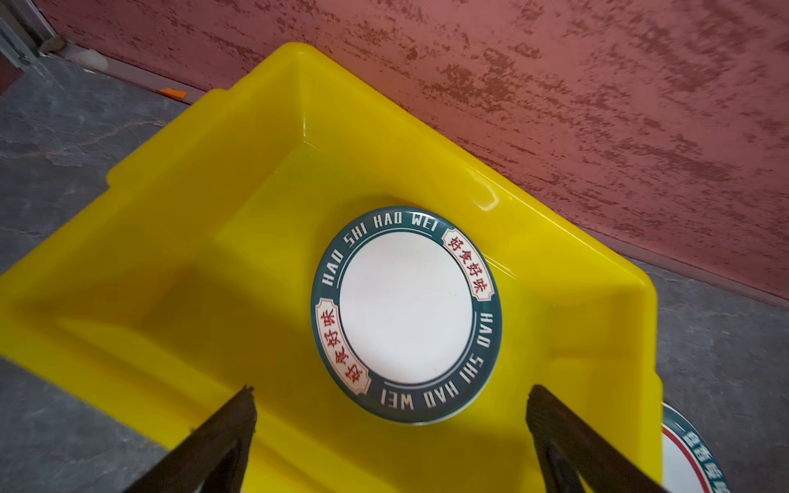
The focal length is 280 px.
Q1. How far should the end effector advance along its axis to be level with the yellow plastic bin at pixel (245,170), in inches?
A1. Around 7.0 in to go.

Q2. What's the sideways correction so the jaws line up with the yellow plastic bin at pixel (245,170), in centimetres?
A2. That's 12.2 cm left.

